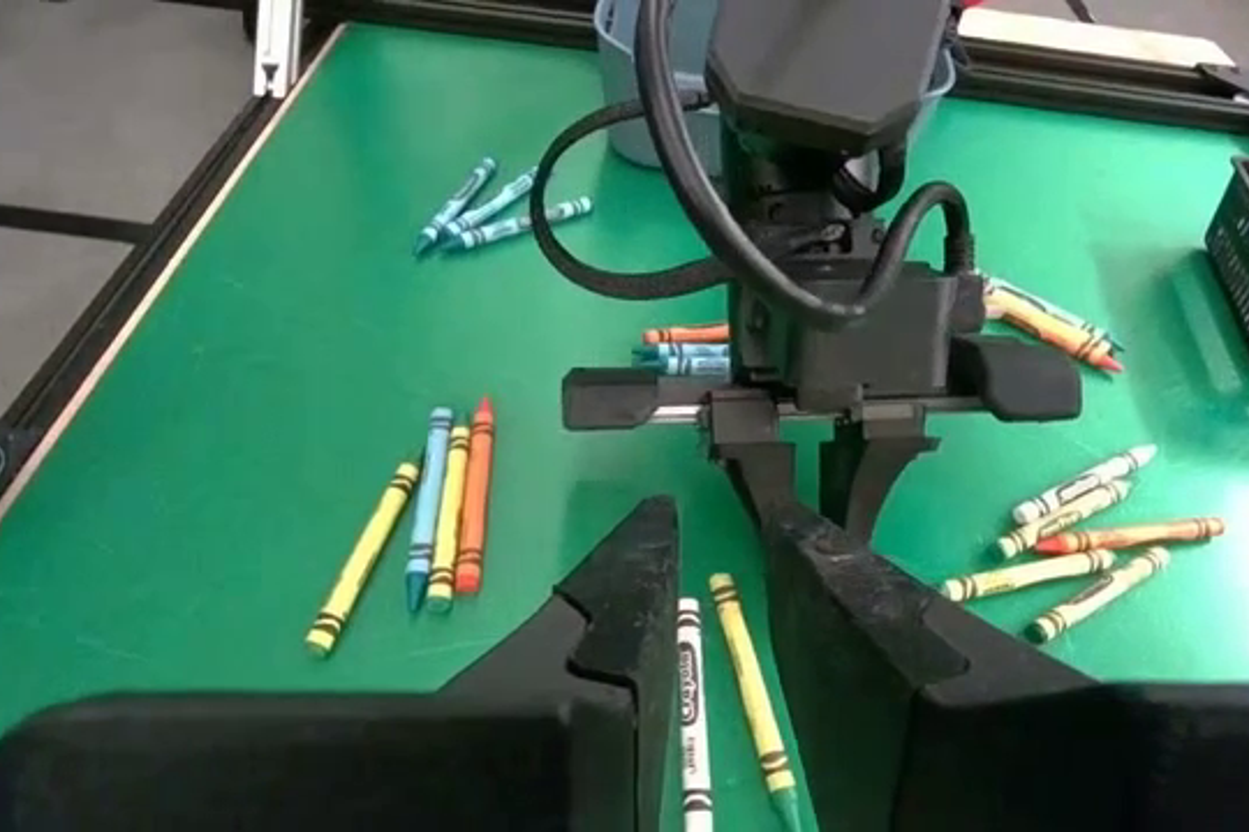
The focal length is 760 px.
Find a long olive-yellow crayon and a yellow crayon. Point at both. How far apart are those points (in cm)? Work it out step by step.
Long olive-yellow crayon: pixel (336, 608), depth: about 25.9 cm
Yellow crayon: pixel (440, 585), depth: about 27.0 cm
Offset across the image: about 3.3 cm
Depth offset = 27.0 - 25.9 = 1.1 cm
Straight-line distance = sqrt(offset across the image^2 + depth offset^2) = sqrt(3.3^2 + 1.1^2) = 3.5 cm
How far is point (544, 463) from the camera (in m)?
0.32
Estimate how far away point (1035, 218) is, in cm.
47.9
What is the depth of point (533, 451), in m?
0.32
